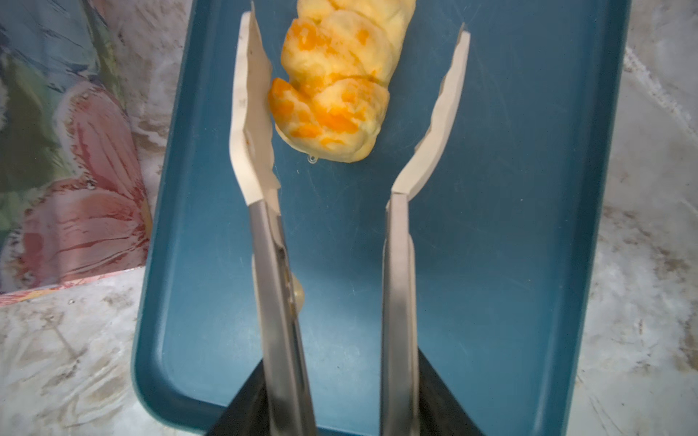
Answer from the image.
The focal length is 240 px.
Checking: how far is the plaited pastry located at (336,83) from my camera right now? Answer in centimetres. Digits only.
11.6
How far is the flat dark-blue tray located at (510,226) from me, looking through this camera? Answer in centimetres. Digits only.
15.9
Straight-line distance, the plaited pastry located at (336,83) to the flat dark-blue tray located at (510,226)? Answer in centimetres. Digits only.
13.7
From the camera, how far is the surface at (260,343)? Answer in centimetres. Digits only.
16.0
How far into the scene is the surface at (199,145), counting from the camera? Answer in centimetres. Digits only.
16.3
